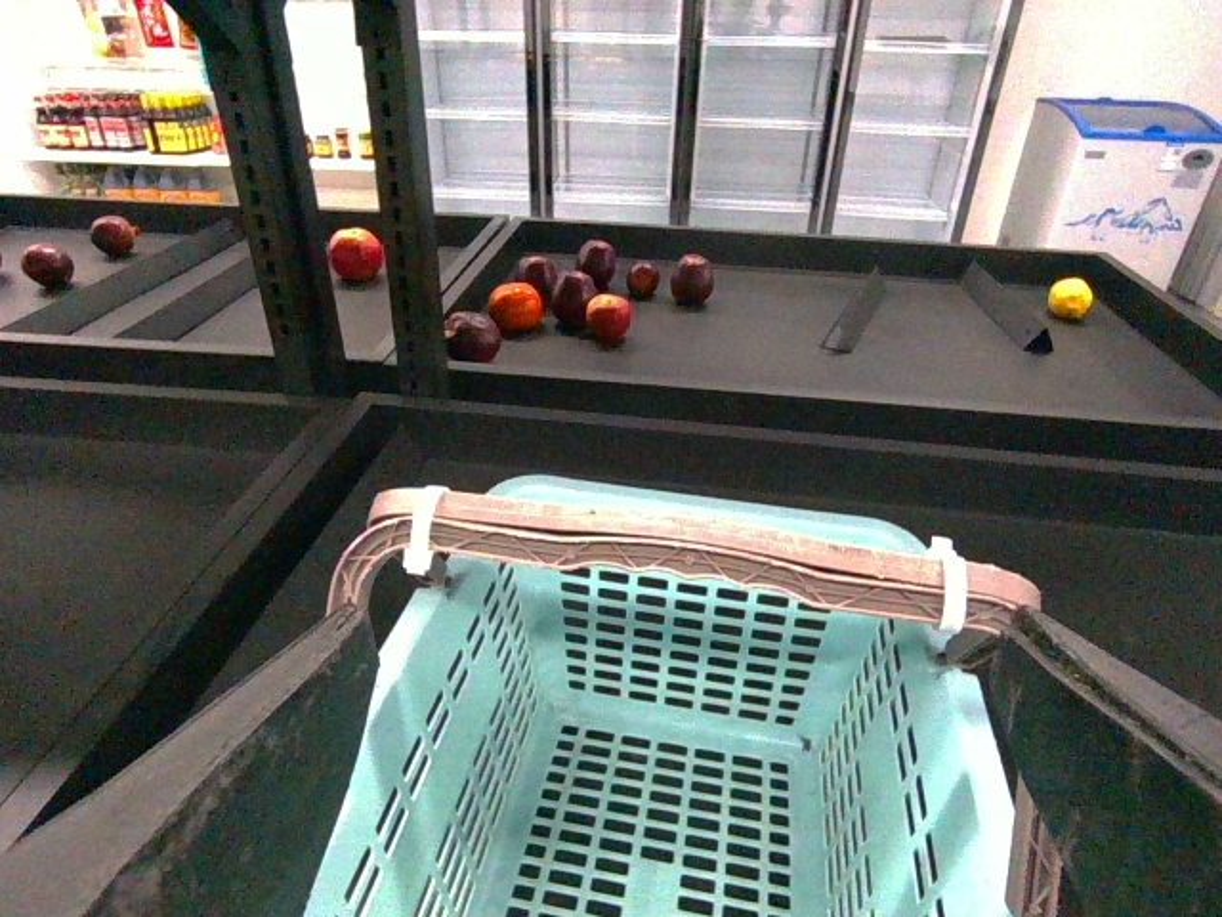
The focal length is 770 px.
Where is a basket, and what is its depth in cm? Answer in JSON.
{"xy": [600, 740], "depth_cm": 57.4}
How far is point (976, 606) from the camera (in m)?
0.28
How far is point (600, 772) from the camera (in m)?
0.55
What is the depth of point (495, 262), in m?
1.40
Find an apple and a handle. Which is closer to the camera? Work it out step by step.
Apple: at (608, 314), depth: about 120.2 cm
Handle: at (825, 574), depth: about 28.0 cm
Depths: 28.0 < 120.2
Closer: handle
